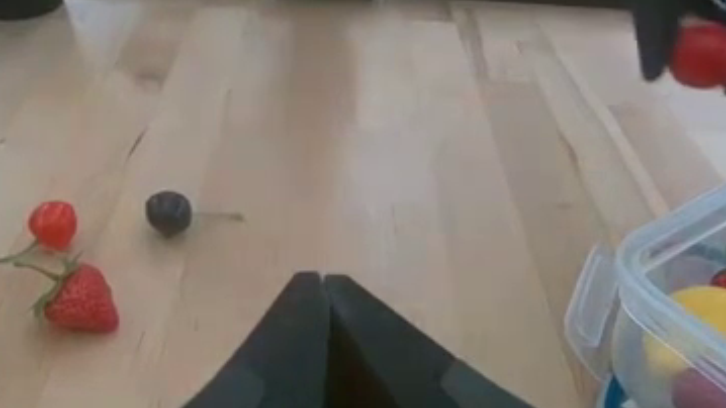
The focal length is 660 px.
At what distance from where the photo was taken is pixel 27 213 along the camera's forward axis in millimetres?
357

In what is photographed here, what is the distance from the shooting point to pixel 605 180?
1.480ft

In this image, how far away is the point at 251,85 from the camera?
501 millimetres

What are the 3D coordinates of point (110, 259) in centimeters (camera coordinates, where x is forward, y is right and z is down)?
(33.9, -13.7, 3.0)

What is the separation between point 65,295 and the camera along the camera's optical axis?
28.7 cm

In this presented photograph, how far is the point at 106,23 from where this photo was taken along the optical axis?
56.4 centimetres

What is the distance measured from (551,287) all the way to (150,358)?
0.211 m

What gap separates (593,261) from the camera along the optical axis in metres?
0.384

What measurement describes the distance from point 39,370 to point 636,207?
35.6 centimetres

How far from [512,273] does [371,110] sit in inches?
7.01

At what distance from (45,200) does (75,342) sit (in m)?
0.114

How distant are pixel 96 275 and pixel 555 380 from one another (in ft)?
0.726

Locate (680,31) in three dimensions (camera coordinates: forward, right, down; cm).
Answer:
(26.5, 11.7, -6.5)

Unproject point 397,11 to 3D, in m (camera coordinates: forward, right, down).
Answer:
(0.643, 0.030, -0.185)

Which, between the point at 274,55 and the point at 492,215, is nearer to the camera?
the point at 492,215

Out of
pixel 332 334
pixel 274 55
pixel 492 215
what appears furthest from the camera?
pixel 274 55

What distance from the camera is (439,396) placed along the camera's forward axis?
0.067m

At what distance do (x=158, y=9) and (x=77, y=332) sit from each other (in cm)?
39.2

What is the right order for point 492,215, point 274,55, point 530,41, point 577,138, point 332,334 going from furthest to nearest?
point 530,41, point 274,55, point 577,138, point 492,215, point 332,334

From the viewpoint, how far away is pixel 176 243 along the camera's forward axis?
35.4 centimetres

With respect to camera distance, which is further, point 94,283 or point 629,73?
point 629,73

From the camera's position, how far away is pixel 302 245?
1.207 ft

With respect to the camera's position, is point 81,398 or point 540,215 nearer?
point 81,398
